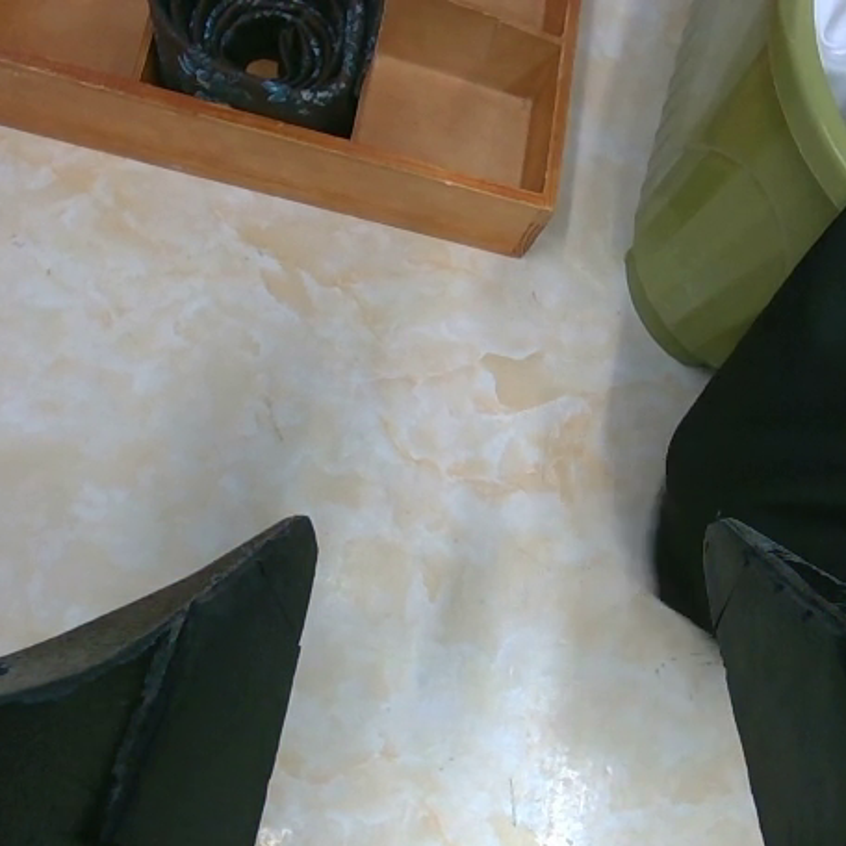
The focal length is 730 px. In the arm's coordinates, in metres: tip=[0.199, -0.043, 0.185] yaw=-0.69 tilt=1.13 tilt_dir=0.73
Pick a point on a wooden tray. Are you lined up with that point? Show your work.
Wooden tray: pixel (453, 153)
Where the gripper would land, going straight down: (401, 583)
Gap right in the picture ≈ 0.018 m
Gap up in the picture ≈ 0.208 m
Picture right, in the arm's axes = (cos(yaw), sin(yaw)) = (cos(-0.69), sin(-0.69)) = (0.771, -0.637)
Picture up, in the arm's axes = (-sin(yaw), cos(yaw)) = (0.637, 0.771)
Move = gap right · picture right + gap up · picture up = 0.018 · (0.771, -0.637) + 0.208 · (0.637, 0.771) = (0.146, 0.149) m
New position = tip + move = (0.199, -0.043) + (0.146, 0.149) = (0.345, 0.106) m
Length of the move = √(0.146² + 0.149²) = 0.209 m
Lined up (within 0.02 m)? 0.209 ≥ 0.02, so no
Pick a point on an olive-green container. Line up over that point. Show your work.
Olive-green container: pixel (759, 162)
Where the gripper would land, going straight down: (401, 583)
Gap right in the picture ≈ 0.098 m
Gap up in the picture ≈ 0.131 m
Picture right, in the arm's axes = (cos(yaw), sin(yaw)) = (cos(-0.69), sin(-0.69)) = (0.771, -0.637)
Picture up, in the arm's axes = (-sin(yaw), cos(yaw)) = (0.637, 0.771)
Move = gap right · picture right + gap up · picture up = 0.098 · (0.771, -0.637) + 0.131 · (0.637, 0.771) = (0.159, 0.039) m
New position = tip + move = (0.199, -0.043) + (0.159, 0.039) = (0.358, -0.004) m
Length of the move = √(0.159² + 0.039²) = 0.164 m
Lined up to begin with (within 0.02 m)? 0.164 ≥ 0.02, so no
